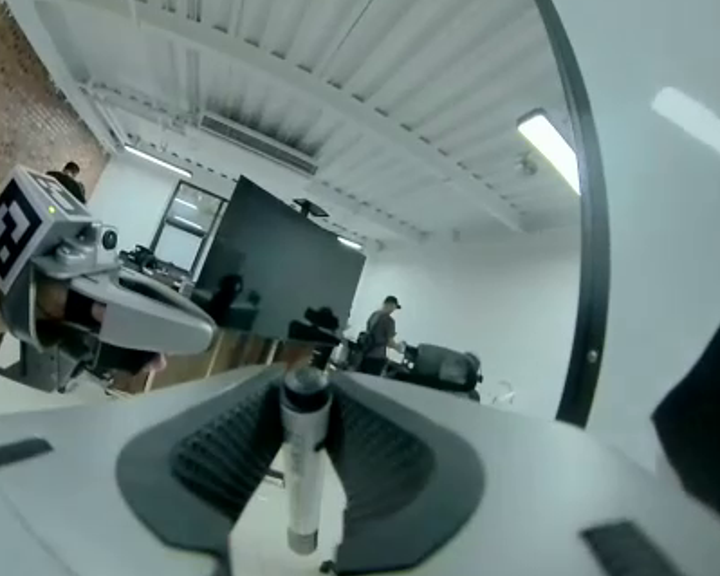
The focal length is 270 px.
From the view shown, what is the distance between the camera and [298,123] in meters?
2.383

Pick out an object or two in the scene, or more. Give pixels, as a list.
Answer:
- white marker [302, 475]

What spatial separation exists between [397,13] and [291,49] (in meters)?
0.847

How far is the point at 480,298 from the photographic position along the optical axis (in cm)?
349.2

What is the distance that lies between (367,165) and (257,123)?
1.366 metres

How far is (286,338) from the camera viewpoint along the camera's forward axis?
5.064 ft

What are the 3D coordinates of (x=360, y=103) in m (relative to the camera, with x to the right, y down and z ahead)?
(0.050, -1.492, 1.914)

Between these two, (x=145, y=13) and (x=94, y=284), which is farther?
(x=145, y=13)

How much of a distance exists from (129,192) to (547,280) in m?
5.919

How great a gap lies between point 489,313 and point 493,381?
803mm

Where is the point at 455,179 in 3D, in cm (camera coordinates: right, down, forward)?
(96.7, -101.8, 250.8)

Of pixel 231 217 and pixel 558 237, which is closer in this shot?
pixel 231 217

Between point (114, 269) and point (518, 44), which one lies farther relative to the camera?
point (518, 44)

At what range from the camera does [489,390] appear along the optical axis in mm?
3041

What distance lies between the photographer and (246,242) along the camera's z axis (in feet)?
3.839

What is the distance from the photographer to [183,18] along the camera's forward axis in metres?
1.109

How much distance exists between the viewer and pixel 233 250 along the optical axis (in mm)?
1119

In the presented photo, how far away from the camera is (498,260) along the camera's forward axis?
3388mm
